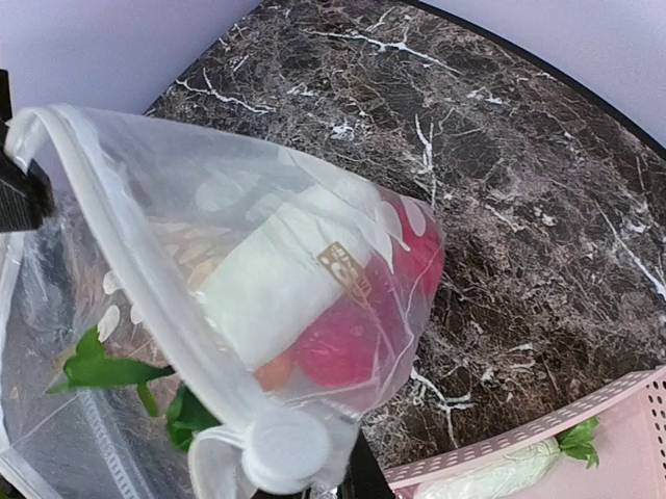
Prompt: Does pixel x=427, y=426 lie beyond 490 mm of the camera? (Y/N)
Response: N

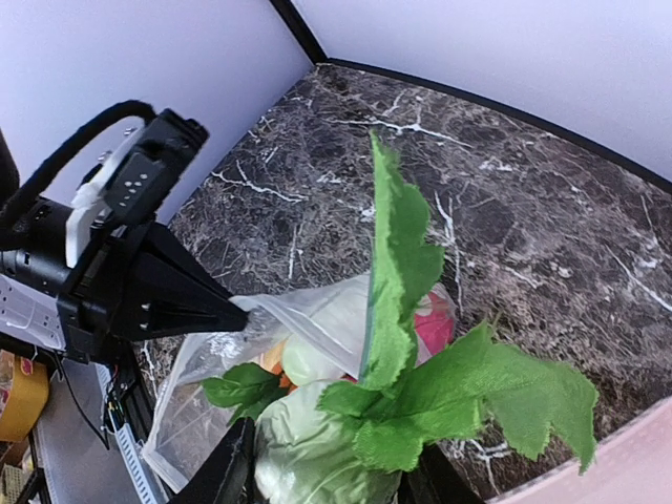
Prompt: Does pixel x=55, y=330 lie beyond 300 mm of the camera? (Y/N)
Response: Y

